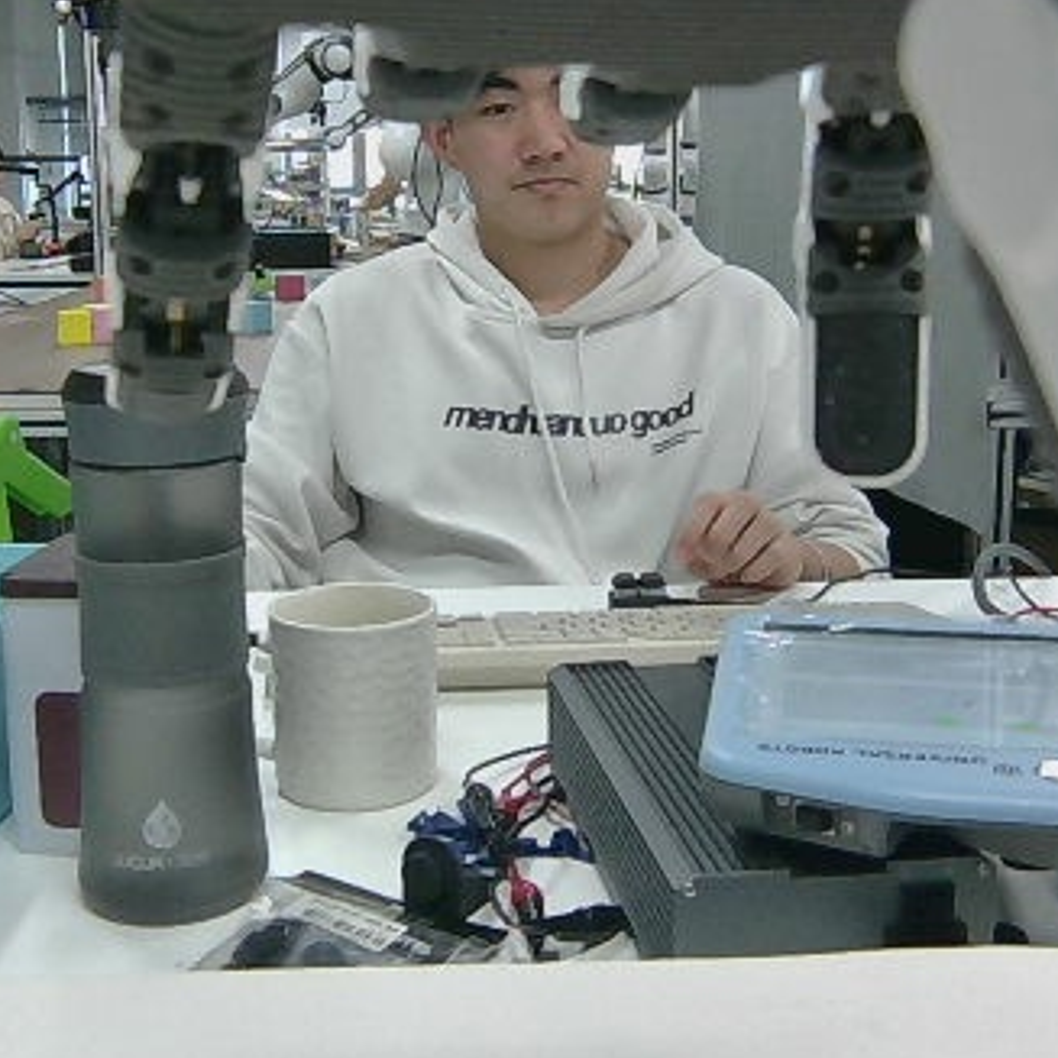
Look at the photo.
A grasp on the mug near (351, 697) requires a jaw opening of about 81 millimetres.
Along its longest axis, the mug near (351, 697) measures 119 millimetres.
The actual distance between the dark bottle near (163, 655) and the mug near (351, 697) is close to 135 millimetres.
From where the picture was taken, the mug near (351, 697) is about 718 millimetres away.
